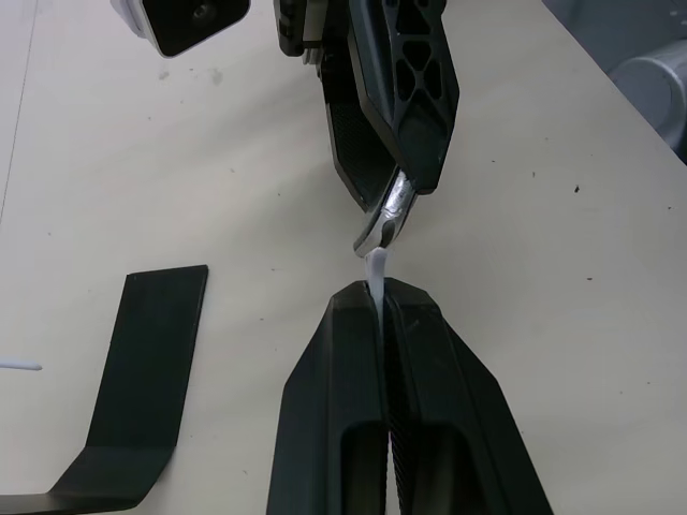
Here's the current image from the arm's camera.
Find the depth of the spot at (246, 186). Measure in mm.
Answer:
264 mm
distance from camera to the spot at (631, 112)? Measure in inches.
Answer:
7.9 in
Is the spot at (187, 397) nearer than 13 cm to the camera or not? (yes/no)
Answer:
No
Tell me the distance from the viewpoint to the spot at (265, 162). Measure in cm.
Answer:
26.7 cm
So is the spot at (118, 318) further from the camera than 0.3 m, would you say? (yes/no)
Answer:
No
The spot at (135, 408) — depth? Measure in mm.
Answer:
218 mm
